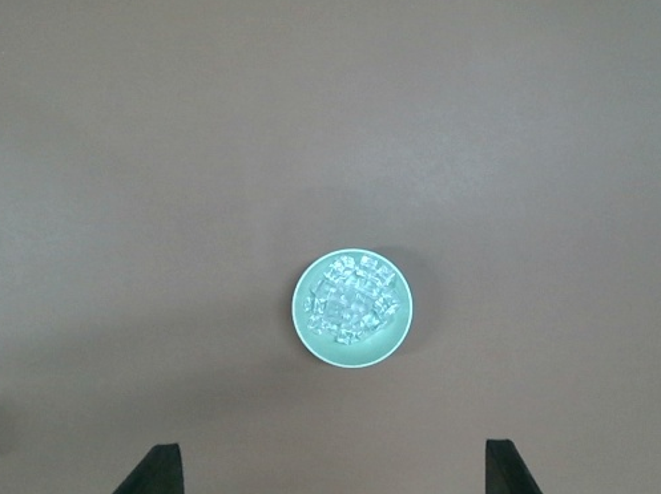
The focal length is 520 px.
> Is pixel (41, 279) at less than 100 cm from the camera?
Yes.
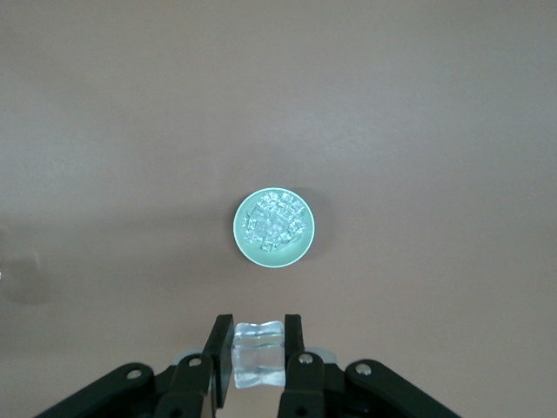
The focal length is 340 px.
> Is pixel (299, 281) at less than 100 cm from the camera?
Yes.
